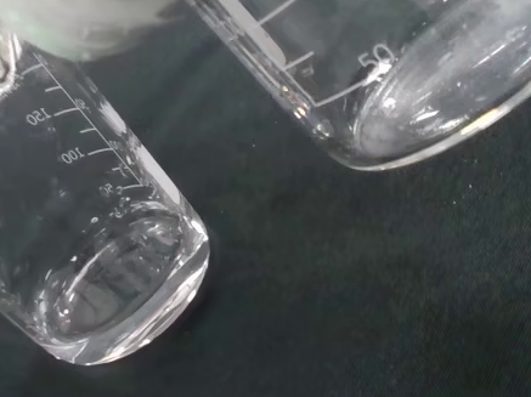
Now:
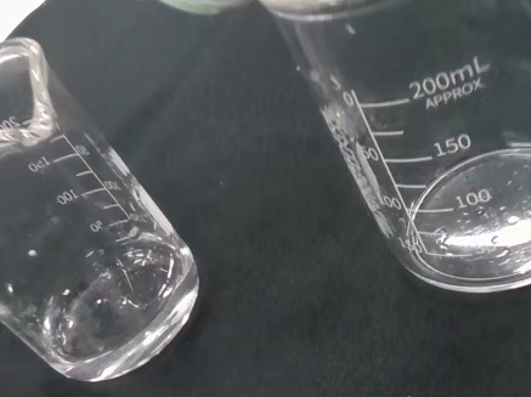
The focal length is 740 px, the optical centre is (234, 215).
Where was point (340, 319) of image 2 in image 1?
[358, 320]
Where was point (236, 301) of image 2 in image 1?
[246, 286]
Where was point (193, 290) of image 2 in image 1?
[202, 266]
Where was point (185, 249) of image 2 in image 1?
[195, 220]
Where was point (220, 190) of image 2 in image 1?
[251, 153]
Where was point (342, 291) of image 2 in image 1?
[365, 285]
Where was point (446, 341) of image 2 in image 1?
[482, 362]
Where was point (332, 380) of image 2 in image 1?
[337, 396]
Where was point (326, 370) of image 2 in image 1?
[331, 383]
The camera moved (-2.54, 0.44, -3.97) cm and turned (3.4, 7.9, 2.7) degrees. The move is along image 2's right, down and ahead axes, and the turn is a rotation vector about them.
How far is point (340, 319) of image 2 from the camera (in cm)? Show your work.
Match in image 1: (358, 320)
Lens distortion: small
With the camera's turn undone = (358, 320) rotated by (-3.4, -7.9, -2.7) degrees = (261, 360)
Disparity in x = 261 − 340 = -79 px
Pixels from centre = 261 − 234 = 27 px
Depth = (focal length × move right − pixels from centre × move ahead) / disparity = (740 × (-2.54) − 27 × (-3.97)) / (-79) = (-1879.6 − (-107.19)) / (-79) = -1772.41 / (-79) = 22.4 cm
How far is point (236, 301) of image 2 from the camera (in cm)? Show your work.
Match in image 1: (246, 286)
Lens distortion: small
With the camera's turn undone = (246, 286) rotated by (-3.4, -7.9, -2.7) degrees = (148, 333)
Disparity in x = 148 − 236 = -88 px
Pixels from centre = 148 − 234 = -86 px
Depth = (focal length × move right − pixels from centre × move ahead) / disparity = (740 × (-2.54) − (-86) × (-3.97)) / (-88) = (-1879.6 − 341.42) / (-88) = -2221.02 / (-88) = 25.2 cm
